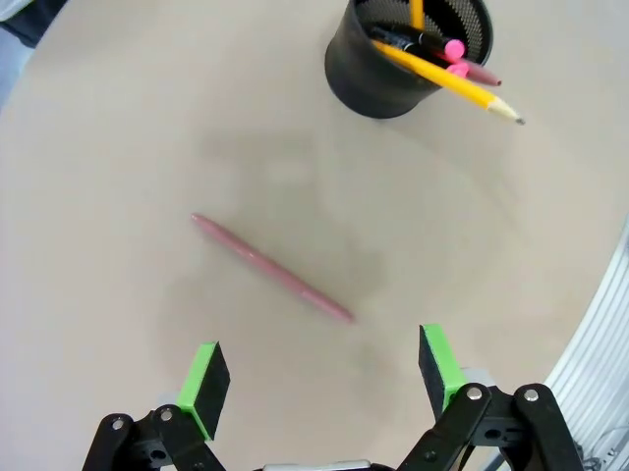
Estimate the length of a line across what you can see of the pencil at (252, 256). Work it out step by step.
Real size ≈ 14.3 cm
Endpoints: (191, 215), (350, 321)
Size in pixels = √((350 - 191)² + (321 - 215)²) = 191 px
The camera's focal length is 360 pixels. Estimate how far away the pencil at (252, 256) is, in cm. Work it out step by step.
Depth = focal length · real size / size in pixels = 360 · 14.3 / 191 = 27.0 cm
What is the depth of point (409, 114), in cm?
25.9
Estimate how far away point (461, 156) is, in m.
0.267
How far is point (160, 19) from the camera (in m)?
0.227
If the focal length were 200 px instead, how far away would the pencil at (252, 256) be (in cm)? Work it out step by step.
Depth = focal length · real size / size in pixels = 200 · 14.3 / 191 = 15.0 cm
